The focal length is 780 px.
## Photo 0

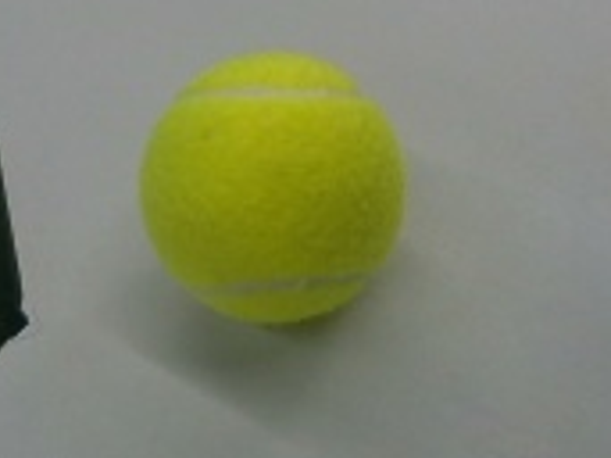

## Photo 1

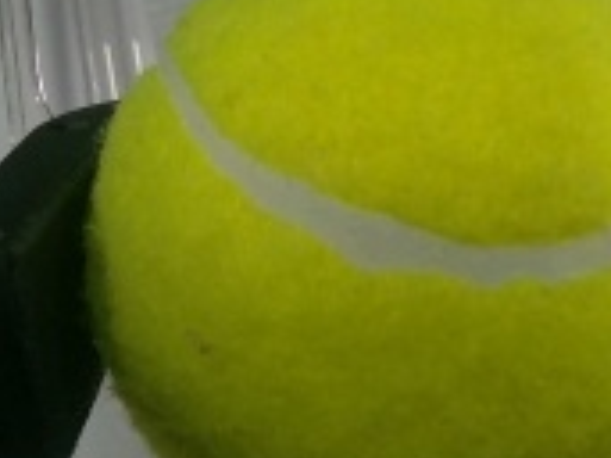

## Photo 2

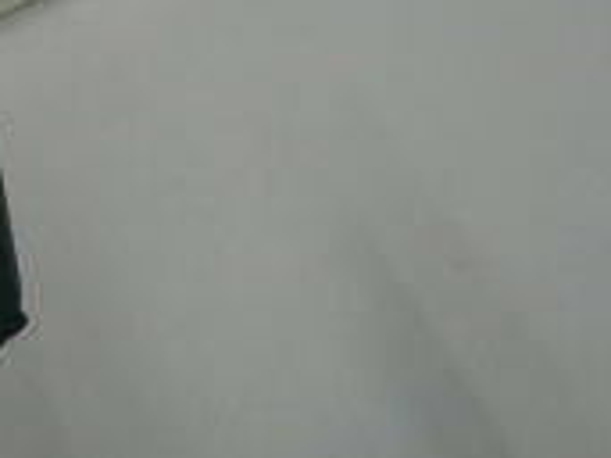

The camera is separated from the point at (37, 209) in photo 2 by 0.223 m.
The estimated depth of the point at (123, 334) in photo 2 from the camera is 0.205 m.
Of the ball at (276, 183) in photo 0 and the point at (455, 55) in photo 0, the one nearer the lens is the ball at (276, 183) in photo 0.
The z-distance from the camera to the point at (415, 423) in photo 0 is 0.189 m.
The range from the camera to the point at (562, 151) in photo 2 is 0.216 m.
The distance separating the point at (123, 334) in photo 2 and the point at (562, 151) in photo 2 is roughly 0.129 m.
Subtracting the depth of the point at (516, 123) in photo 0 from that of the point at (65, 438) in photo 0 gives -0.064 m.
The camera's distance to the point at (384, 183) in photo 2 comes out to 0.217 m.
